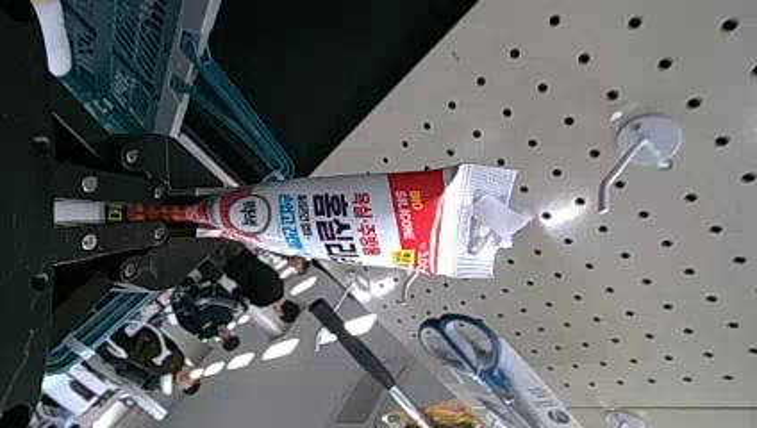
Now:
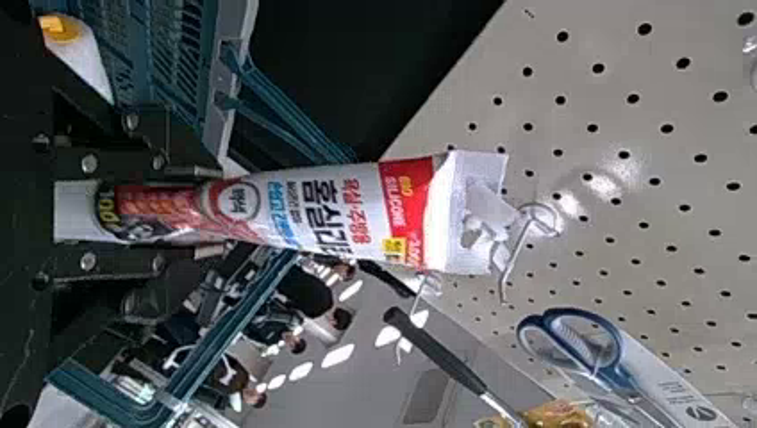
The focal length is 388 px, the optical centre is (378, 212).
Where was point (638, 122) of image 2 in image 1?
[536, 163]
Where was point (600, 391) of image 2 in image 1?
[482, 391]
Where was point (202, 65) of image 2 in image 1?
[163, 49]
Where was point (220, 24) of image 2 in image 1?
[183, 15]
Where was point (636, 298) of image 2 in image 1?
[530, 316]
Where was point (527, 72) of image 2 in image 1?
[452, 105]
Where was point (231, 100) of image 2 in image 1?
[186, 86]
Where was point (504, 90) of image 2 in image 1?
[433, 117]
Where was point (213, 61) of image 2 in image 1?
[173, 48]
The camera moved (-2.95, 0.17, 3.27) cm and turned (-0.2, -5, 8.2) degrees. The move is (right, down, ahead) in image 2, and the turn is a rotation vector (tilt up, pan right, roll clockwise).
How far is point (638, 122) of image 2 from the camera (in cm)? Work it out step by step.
Same point in image 1: (536, 163)
Lens distortion: small
Without the rotation = (536, 163) rotated by (0.2, 5, -8.2) degrees = (568, 134)
Shift in x = 568 - 638 = -70 px
Pixels from centre = 568 - 378 = 190 px
Depth = (focal length · move right - pixels from centre · move ahead) / shift = (388 · (-2.95) - 190 · 3.27) / (-70) = (-1144.6 - 621.3) / (-70) = -1765.9 / (-70) = 25.2 cm
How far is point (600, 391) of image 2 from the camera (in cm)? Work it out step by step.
Same point in image 1: (482, 391)
Lens distortion: small
Without the rotation = (482, 391) rotated by (0.2, 5, -8.2) degrees = (544, 375)
Shift in x = 544 - 600 = -56 px
Pixels from centre = 544 - 378 = 166 px
Depth = (focal length · move right - pixels from centre · move ahead) / shift = (388 · (-2.95) - 166 · 3.27) / (-56) = (-1144.6 - 542.82) / (-56) = -1687.42 / (-56) = 30.1 cm
